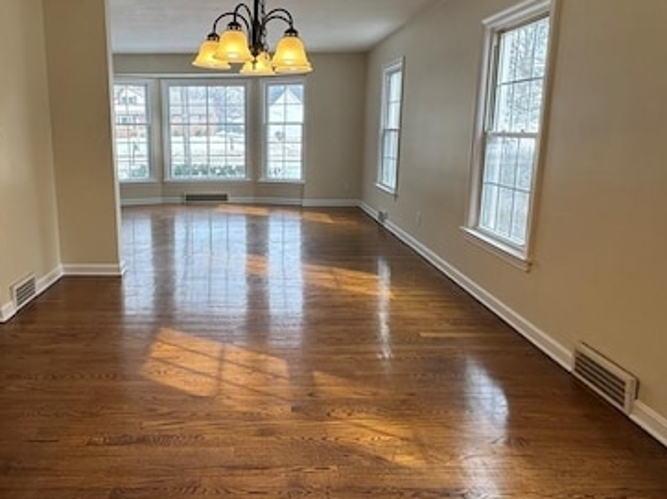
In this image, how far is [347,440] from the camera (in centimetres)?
218

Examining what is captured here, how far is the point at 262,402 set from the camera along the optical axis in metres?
2.40

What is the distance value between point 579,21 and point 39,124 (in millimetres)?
3725

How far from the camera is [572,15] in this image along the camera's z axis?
2.76 meters

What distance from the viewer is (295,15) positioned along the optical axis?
16.0 feet

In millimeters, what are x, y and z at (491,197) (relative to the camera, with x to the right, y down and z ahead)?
(1156, -416, 3901)

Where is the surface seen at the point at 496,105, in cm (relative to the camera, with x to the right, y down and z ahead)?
(117, -109, 375)

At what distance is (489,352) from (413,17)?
368 cm

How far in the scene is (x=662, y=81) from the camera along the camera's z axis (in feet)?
7.37

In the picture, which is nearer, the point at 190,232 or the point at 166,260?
the point at 166,260

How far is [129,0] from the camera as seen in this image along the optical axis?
3992mm

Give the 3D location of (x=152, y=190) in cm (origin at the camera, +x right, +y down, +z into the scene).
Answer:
(-312, -101, 771)

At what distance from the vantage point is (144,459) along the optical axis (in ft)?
6.35

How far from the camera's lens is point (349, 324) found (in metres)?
3.37

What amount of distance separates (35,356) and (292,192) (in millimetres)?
5642

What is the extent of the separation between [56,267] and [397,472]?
3.32 m

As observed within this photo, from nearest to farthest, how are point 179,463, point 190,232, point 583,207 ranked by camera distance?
point 179,463 → point 583,207 → point 190,232

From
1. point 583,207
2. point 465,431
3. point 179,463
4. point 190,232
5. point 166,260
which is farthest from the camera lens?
point 190,232

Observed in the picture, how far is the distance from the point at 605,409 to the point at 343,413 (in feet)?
4.08

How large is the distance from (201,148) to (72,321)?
513cm

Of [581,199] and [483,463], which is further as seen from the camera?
[581,199]

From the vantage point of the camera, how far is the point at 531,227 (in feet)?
10.6

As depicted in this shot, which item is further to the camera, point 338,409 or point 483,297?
point 483,297
